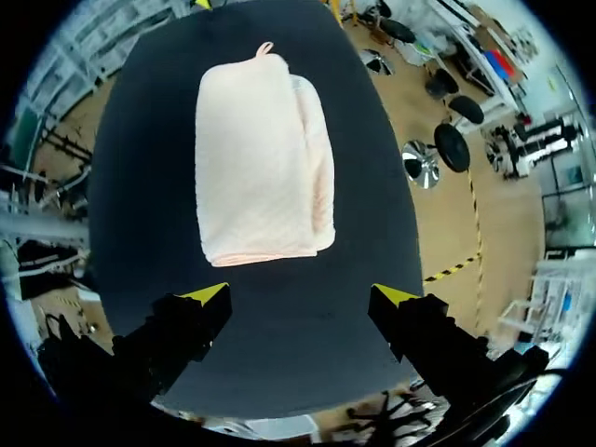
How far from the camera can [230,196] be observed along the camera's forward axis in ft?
0.833

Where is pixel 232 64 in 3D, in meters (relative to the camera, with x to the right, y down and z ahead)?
(-0.125, -0.279, 0.250)

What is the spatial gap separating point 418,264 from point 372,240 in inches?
4.45

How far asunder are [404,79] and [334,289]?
1.794 metres

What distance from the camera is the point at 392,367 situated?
28.9 centimetres

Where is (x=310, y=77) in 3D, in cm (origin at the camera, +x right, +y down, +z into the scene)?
(1.6, -28.8, 31.7)

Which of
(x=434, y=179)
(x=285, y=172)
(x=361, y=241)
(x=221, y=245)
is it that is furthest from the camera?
(x=434, y=179)

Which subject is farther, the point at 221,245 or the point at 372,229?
the point at 372,229

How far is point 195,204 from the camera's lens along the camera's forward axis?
0.282 metres

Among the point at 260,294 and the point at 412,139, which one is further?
the point at 412,139

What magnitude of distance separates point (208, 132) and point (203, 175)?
73 millimetres

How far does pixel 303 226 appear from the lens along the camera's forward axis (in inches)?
9.98

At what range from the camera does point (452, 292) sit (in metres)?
1.073

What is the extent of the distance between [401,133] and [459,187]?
0.646 m

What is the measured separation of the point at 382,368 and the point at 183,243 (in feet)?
1.434

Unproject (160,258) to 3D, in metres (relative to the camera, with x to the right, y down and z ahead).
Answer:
(-0.243, 0.064, 0.268)

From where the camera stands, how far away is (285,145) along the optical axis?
269 millimetres

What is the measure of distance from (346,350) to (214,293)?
30.1 cm

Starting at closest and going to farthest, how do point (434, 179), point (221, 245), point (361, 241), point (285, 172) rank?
point (221, 245) → point (285, 172) → point (361, 241) → point (434, 179)

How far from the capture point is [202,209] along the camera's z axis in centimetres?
24.9

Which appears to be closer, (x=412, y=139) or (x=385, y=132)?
(x=385, y=132)

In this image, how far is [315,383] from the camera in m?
0.275

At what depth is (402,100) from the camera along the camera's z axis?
3.793 ft
